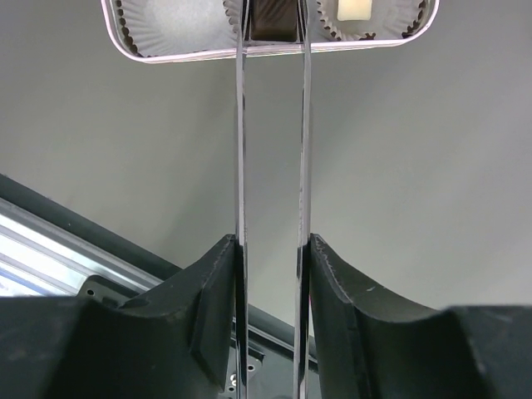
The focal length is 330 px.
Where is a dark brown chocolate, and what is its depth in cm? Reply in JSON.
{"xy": [274, 17], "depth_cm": 18.0}
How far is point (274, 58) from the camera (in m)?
0.236
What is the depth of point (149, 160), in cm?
26.8
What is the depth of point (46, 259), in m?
0.303
